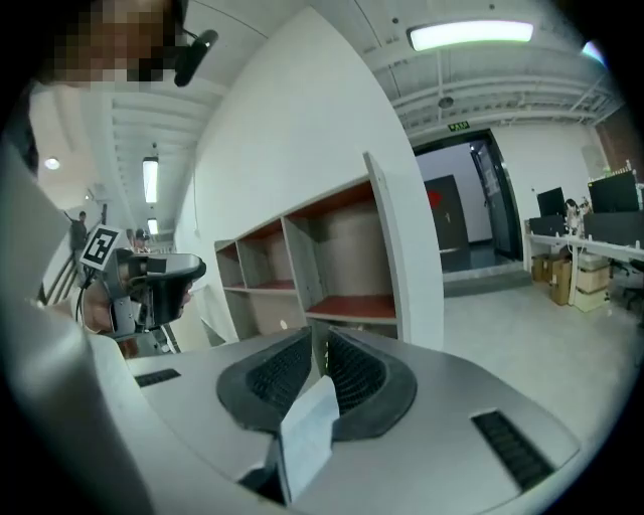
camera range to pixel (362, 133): 36.6 cm
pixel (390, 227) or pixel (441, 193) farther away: pixel (441, 193)
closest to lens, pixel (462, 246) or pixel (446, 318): pixel (446, 318)
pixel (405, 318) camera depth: 28.7 cm
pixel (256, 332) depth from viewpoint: 86.3 cm
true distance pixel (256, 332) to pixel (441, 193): 372.0 cm
